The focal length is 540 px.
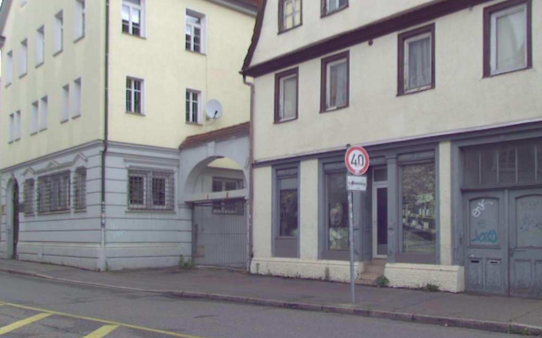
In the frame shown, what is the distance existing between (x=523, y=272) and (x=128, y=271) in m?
13.2

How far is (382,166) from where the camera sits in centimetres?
1474

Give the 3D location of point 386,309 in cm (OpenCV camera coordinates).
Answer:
(220, 261, 1005)

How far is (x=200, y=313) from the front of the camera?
1003cm

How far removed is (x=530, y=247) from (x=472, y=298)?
1.61 metres

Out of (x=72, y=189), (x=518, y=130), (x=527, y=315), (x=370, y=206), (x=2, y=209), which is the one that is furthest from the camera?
(x=2, y=209)

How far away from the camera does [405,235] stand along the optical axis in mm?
13527

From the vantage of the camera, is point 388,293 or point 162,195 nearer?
point 388,293

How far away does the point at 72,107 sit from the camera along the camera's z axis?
21.0 m

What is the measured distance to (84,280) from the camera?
16814 millimetres

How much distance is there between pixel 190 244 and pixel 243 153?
190 inches

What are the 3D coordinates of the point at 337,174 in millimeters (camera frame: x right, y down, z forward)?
(1911, 179, 15534)

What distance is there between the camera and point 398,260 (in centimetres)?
1337

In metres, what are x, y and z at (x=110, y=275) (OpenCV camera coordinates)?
(-5.43, 3.51, 18.05)

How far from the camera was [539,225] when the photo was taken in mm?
11171

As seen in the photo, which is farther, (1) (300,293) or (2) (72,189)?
(2) (72,189)

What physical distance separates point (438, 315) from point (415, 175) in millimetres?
4916

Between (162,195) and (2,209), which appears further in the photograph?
(2,209)

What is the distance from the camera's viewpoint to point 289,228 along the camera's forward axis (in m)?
16.5

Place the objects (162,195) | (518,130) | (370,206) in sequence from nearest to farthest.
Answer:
(518,130) < (370,206) < (162,195)

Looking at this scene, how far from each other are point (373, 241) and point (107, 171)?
1005 centimetres

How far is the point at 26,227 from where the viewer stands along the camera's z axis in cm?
2462

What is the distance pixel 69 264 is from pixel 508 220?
1578 centimetres
